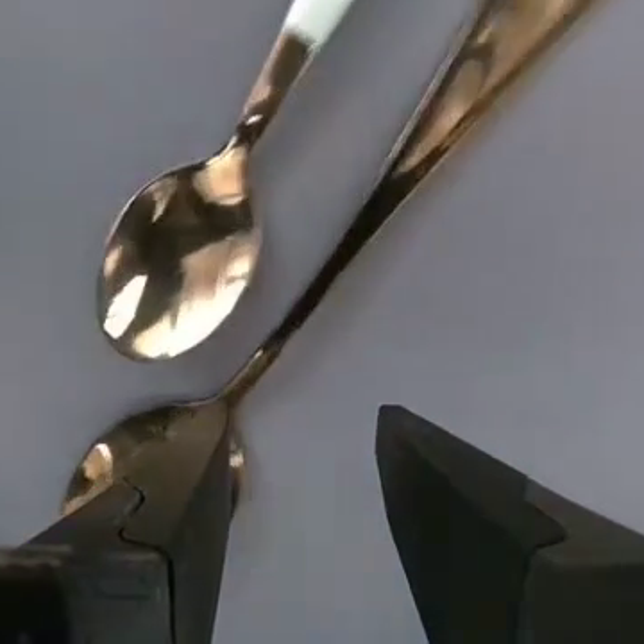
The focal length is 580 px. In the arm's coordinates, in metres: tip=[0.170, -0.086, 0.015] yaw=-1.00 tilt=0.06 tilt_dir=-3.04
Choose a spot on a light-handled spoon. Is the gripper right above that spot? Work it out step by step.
Light-handled spoon: pixel (517, 25)
Where the gripper would land: (299, 354)
Error right in the picture ≈ 0.038 m
Error up in the picture ≈ 0.070 m
Picture right, in the arm's axes = (cos(yaw), sin(yaw)) = (cos(-1.00), sin(-1.00)) = (0.540, -0.841)
Picture up, in the arm's axes = (-sin(yaw), cos(yaw)) = (0.841, 0.540)
Move = error right × picture right + error up × picture up = 0.038 × (0.540, -0.841) + 0.070 × (0.841, 0.540) = (0.079, 0.006) m
New position = tip + move = (0.170, -0.086) + (0.079, 0.006) = (0.249, -0.080) m
Distance to move = √(0.079² + 0.006²) = 0.079 m
Lined up (within 0.02 m)? 0.079 ≥ 0.02, so no
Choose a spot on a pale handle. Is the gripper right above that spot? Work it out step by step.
Pale handle: pixel (313, 27)
Where the gripper would land: (299, 354)
Error right in the picture ≈ 0.001 m
Error up in the picture ≈ 0.070 m
Picture right, in the arm's axes = (cos(yaw), sin(yaw)) = (cos(-1.00), sin(-1.00)) = (0.540, -0.841)
Picture up, in the arm's axes = (-sin(yaw), cos(yaw)) = (0.841, 0.540)
Move = error right × picture right + error up × picture up = 0.001 × (0.540, -0.841) + 0.070 × (0.841, 0.540) = (0.059, 0.037) m
New position = tip + move = (0.170, -0.086) + (0.059, 0.037) = (0.229, -0.049) m
Distance to move = √(0.059² + 0.037²) = 0.070 m
Lined up (within 0.02 m)? 0.070 ≥ 0.02, so no
